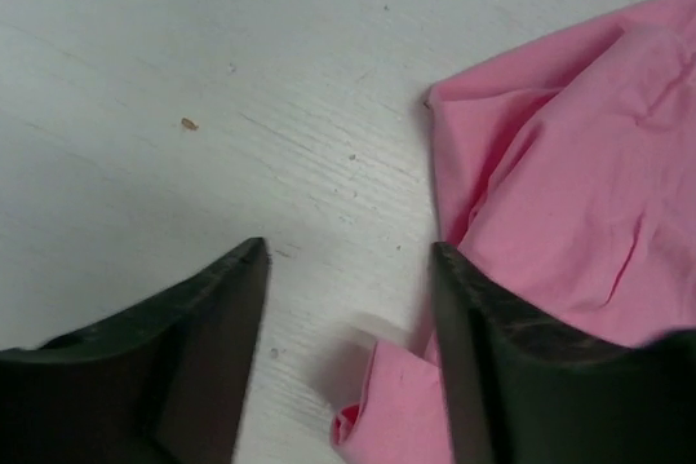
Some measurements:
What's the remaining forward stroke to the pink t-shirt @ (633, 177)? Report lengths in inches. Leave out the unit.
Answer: 3.8
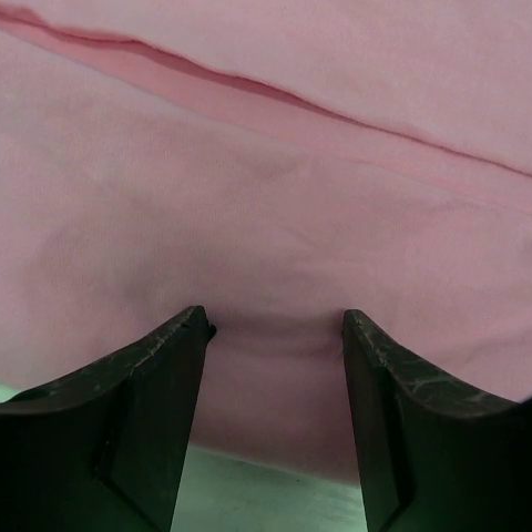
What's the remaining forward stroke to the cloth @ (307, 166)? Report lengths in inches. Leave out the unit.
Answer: 1.7
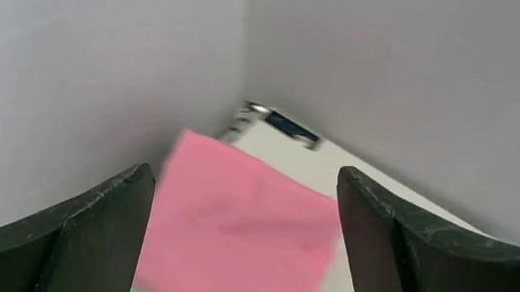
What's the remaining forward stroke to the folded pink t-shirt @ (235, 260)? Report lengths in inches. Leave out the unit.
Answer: 3.6
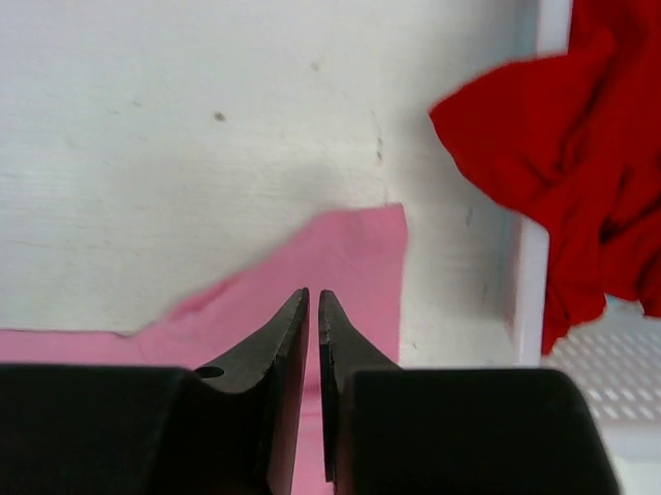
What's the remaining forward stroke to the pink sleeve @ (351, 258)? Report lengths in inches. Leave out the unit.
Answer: 4.0
